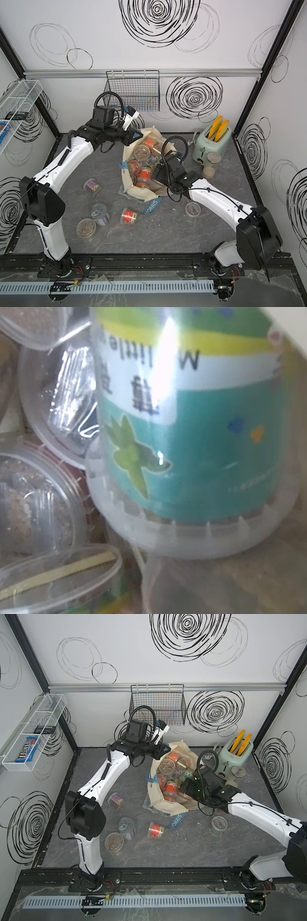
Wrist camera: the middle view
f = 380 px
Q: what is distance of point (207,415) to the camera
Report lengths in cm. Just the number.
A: 9.0
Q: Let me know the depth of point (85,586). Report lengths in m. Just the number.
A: 0.152
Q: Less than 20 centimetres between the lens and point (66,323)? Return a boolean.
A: true
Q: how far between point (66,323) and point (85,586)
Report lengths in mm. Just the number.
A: 90
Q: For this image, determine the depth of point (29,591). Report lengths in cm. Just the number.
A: 15.3
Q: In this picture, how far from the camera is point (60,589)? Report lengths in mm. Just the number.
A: 152
